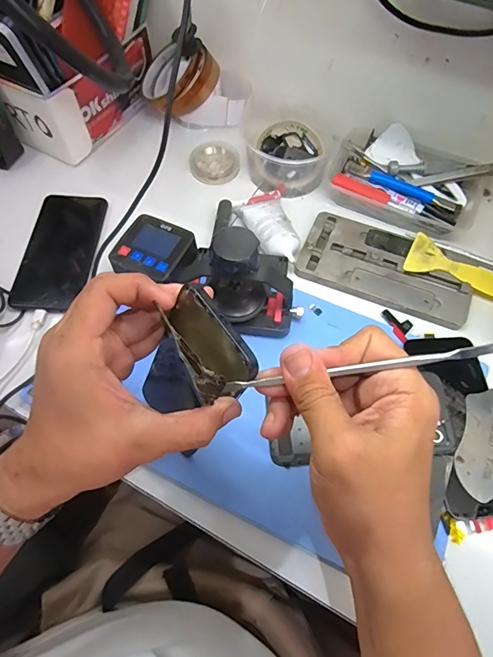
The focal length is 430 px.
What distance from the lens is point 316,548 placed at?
338 millimetres

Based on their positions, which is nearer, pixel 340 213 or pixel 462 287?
pixel 462 287

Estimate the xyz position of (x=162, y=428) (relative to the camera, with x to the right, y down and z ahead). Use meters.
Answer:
(-0.049, 0.058, 0.249)

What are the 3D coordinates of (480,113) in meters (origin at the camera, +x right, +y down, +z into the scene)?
(0.249, -0.229, 0.457)

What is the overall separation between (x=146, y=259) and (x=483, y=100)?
0.385m

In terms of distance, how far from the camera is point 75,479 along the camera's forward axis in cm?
24.6

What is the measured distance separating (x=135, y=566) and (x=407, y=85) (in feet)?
1.965

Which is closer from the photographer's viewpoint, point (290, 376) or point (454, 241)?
point (290, 376)

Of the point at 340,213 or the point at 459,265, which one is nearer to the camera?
the point at 459,265

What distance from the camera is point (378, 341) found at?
9.43 inches

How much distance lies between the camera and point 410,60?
17.86 inches

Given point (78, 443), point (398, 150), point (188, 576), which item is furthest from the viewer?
point (398, 150)

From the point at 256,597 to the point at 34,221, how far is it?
47.2cm

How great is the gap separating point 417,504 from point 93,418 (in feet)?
0.580

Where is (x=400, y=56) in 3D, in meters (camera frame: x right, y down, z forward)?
(0.163, -0.289, 0.455)

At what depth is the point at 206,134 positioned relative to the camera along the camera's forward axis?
0.587m

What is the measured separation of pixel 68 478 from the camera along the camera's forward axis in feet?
0.801

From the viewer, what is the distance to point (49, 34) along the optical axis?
0.395m

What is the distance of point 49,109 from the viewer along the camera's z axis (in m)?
0.475

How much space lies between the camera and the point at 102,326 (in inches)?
9.63

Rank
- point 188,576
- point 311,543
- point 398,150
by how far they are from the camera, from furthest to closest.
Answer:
point 398,150, point 188,576, point 311,543

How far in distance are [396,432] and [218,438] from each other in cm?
19.2

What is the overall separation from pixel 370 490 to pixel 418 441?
0.125 ft
